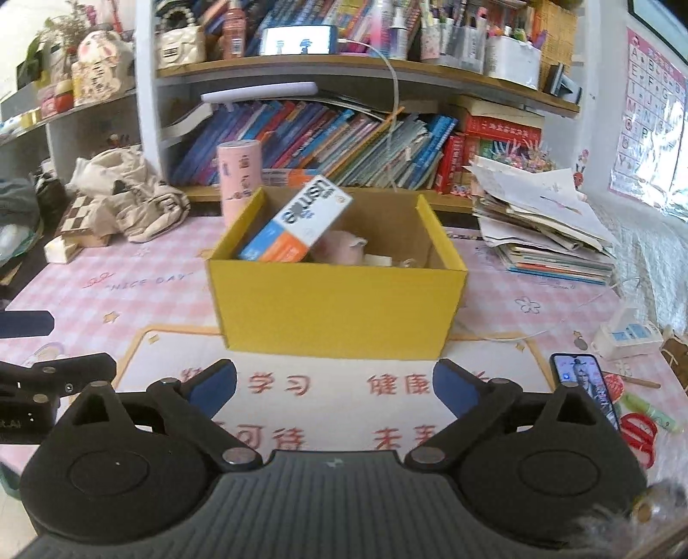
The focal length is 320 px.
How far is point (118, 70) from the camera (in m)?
0.455
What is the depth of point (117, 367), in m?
0.304
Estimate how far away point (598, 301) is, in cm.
44.3
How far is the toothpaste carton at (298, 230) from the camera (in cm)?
36.6
